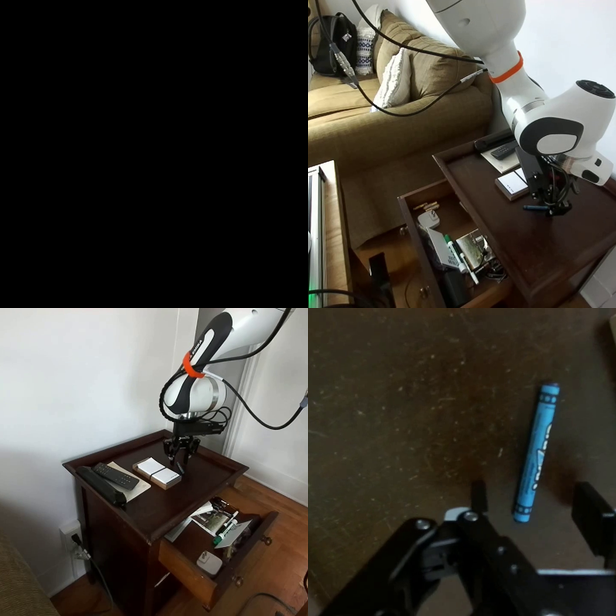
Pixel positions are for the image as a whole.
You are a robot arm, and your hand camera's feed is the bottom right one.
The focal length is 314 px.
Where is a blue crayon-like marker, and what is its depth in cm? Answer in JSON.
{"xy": [536, 453], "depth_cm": 16.3}
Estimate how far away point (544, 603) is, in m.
0.07
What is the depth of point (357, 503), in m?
0.17
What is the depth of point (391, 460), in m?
0.17
